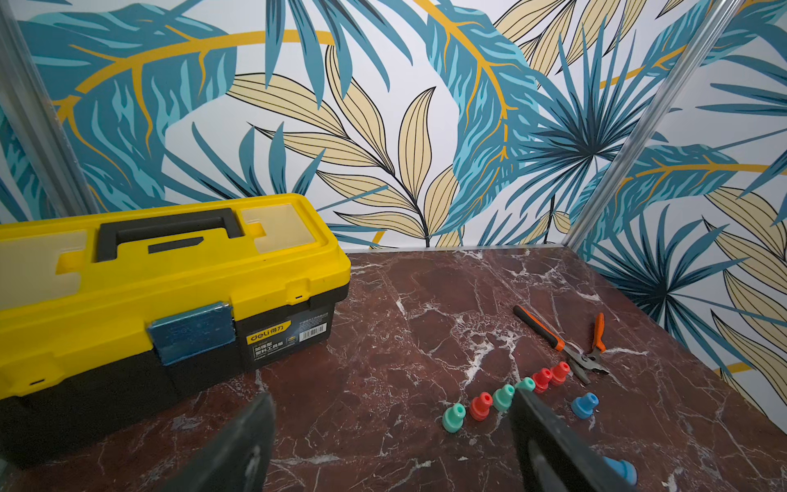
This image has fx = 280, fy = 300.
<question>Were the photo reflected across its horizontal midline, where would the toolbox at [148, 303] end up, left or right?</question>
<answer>left</answer>
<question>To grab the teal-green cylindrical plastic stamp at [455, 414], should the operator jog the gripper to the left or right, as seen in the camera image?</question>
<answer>right</answer>
